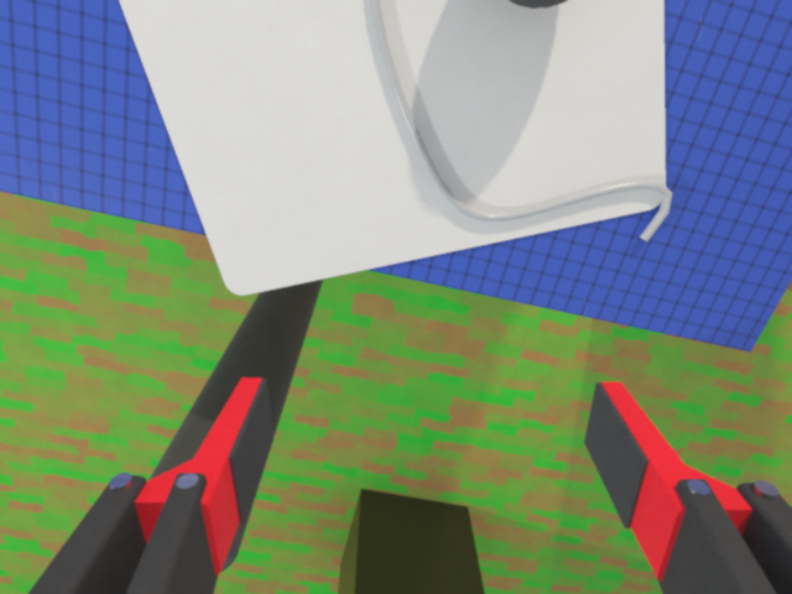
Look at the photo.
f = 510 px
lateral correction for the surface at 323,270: left
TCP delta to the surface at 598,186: 0.11 meters right, 0.03 meters up, 0.18 meters forward
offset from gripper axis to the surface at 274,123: 0.08 meters left, 0.07 meters up
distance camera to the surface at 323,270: 0.34 meters
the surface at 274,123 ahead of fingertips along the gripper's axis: 0.18 meters
